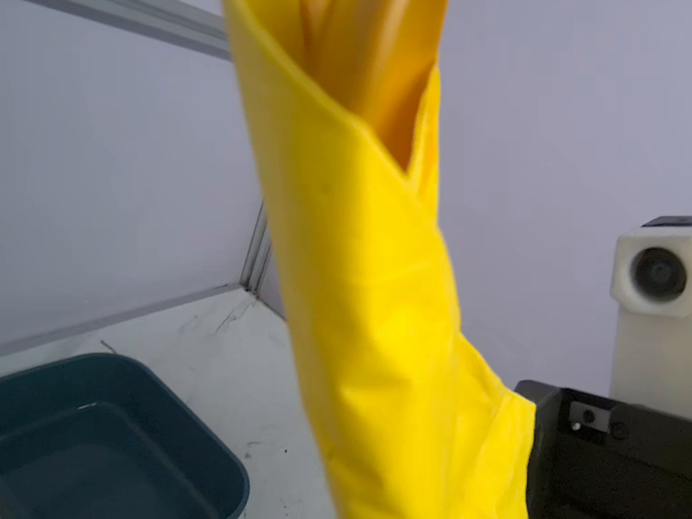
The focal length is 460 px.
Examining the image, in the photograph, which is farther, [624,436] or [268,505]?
[268,505]

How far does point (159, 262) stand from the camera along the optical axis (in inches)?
29.58

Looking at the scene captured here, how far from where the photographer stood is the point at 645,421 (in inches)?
6.65

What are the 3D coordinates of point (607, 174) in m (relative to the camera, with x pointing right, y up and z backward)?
(0.352, 0.106, -0.585)

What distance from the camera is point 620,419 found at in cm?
17.6

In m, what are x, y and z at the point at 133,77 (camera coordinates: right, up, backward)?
(-0.236, 0.192, -0.589)

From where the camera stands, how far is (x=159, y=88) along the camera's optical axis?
2.032 feet

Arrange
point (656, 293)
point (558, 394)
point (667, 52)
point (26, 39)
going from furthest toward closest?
point (667, 52) > point (26, 39) > point (558, 394) > point (656, 293)

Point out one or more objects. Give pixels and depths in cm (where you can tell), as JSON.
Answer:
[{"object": "blue tub", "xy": [99, 480], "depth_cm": 48.1}, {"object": "utensils", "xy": [382, 6]}]

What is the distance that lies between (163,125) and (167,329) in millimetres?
268

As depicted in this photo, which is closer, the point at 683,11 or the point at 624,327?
the point at 624,327

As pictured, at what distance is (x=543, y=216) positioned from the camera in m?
0.638

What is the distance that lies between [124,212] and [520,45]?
0.571m

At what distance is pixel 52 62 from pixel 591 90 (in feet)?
2.007

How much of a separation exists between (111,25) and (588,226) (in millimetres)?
609

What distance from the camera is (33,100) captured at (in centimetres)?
52.0

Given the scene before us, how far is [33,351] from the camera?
0.597 metres

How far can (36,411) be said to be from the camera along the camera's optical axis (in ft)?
1.661
